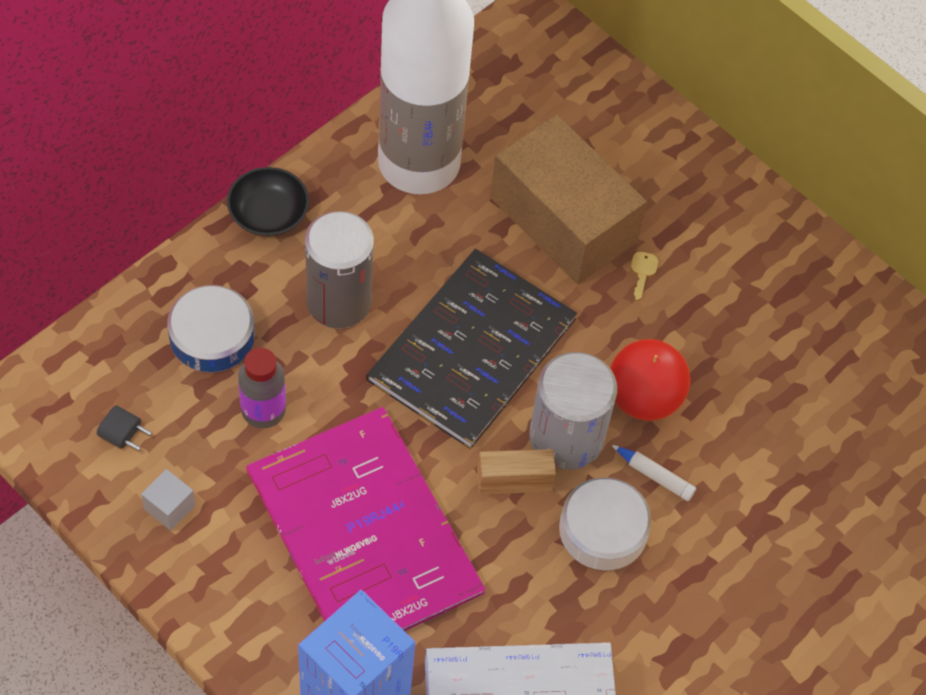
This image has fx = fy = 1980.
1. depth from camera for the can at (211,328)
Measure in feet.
6.4 ft.
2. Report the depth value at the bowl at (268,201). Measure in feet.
6.8 ft.
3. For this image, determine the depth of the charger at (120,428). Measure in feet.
6.3 ft.
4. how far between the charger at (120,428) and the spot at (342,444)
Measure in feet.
0.7 ft.
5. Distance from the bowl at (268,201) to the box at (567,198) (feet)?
1.0 ft.
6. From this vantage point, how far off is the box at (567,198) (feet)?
6.6 ft.
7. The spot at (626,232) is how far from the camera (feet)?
6.7 ft.
